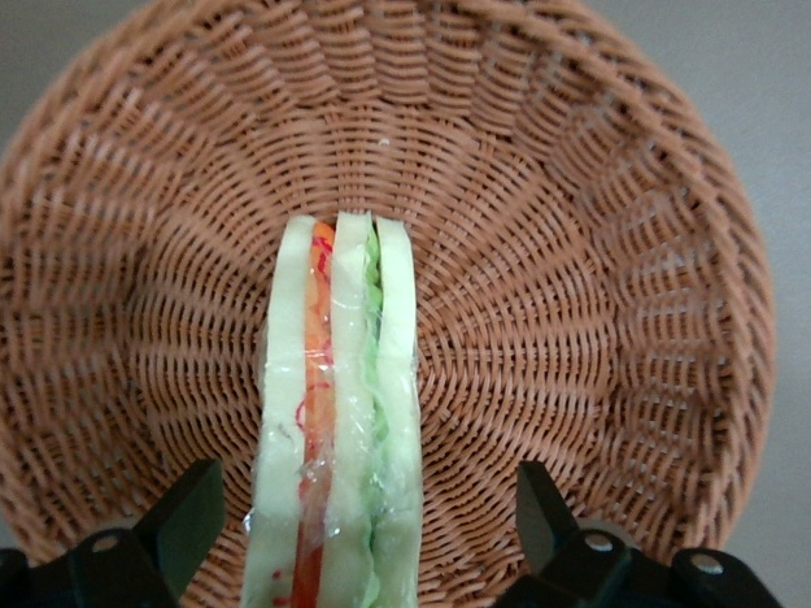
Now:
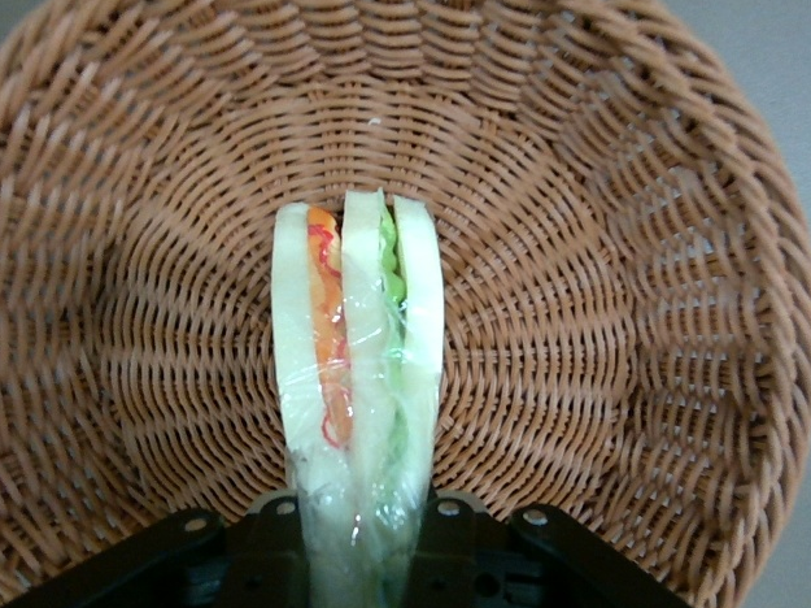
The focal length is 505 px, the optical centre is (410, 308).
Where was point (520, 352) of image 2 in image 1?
[512, 352]
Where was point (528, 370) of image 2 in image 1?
[519, 369]
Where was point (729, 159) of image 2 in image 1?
[695, 186]
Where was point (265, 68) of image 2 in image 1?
[287, 93]
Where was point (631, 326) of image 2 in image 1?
[612, 330]
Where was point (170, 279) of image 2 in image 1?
[196, 280]
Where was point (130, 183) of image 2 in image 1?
[162, 193]
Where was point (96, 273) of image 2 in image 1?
[129, 274]
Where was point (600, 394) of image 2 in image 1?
[583, 391]
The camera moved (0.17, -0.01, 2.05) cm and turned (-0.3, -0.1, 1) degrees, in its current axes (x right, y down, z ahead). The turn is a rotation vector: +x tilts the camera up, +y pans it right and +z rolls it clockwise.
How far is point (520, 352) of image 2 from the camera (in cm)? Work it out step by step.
Same point in image 1: (512, 352)
Lens distortion: small
Without the rotation = (512, 352) rotated by (0.3, 0.1, -1) degrees = (514, 348)
Shift in x = 514 - 520 = -6 px, too small to triangulate
Estimated depth ≈ 19.5 cm
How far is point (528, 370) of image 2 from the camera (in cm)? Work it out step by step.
Same point in image 1: (519, 369)
Lens distortion: small
Without the rotation = (519, 369) rotated by (0.3, 0.1, -1) degrees = (521, 364)
Shift in x = 521 - 528 = -7 px, too small to triangulate
Estimated depth ≈ 19.6 cm
